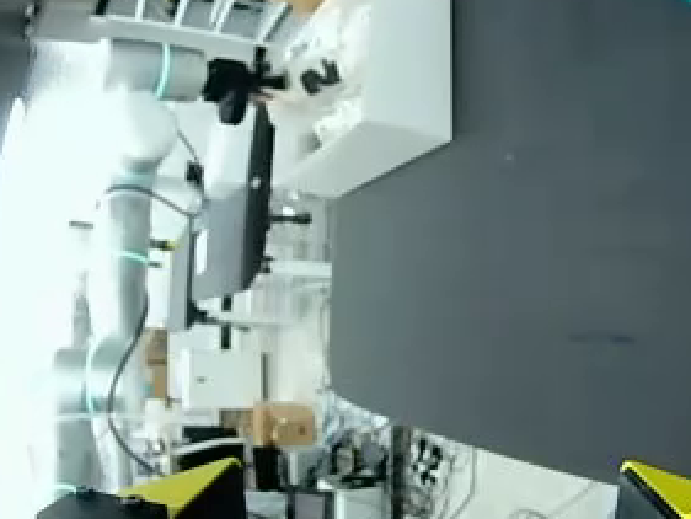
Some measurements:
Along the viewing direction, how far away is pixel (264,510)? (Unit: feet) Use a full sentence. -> Relative to the camera, pixel (264,510) sits at a depth of 6.9 feet.
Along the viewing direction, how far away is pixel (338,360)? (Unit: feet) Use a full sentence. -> Relative to the camera, pixel (338,360) sits at a depth of 3.2 feet.
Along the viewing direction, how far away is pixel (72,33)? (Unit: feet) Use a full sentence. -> Relative to the camera, pixel (72,33) sits at a depth of 14.8 feet.
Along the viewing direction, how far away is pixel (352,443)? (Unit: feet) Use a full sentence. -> Relative to the camera, pixel (352,443) sits at a depth of 7.6 feet.
